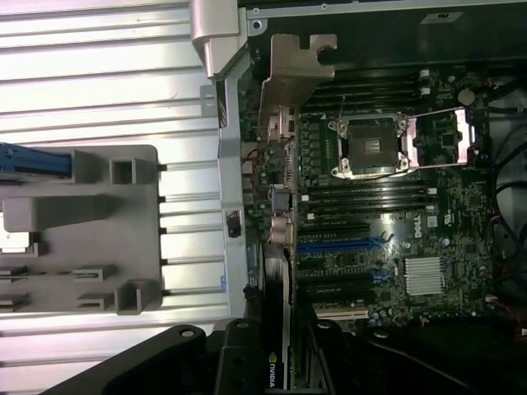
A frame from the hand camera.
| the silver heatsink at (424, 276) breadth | 4.3 cm |
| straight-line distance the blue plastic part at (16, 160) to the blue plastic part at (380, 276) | 39.3 cm |
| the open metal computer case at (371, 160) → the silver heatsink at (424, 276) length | 15.1 cm |
